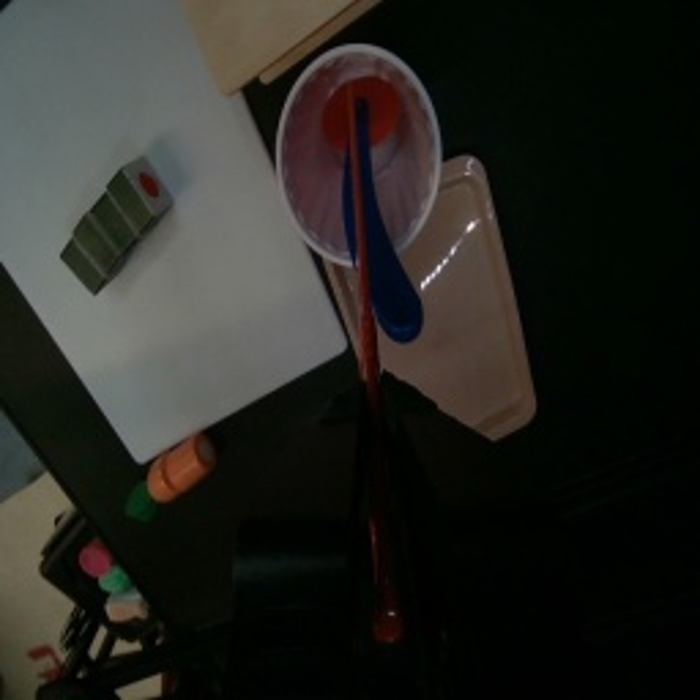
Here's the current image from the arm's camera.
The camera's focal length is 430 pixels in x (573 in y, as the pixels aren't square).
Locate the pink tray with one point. [488, 315]
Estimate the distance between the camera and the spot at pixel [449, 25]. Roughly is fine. 33 centimeters
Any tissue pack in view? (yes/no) no
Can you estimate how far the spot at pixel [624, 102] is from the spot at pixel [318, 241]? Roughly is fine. 27 centimeters
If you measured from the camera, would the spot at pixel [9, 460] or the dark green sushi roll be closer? the dark green sushi roll
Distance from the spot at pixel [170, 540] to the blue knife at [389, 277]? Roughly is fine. 44 centimeters
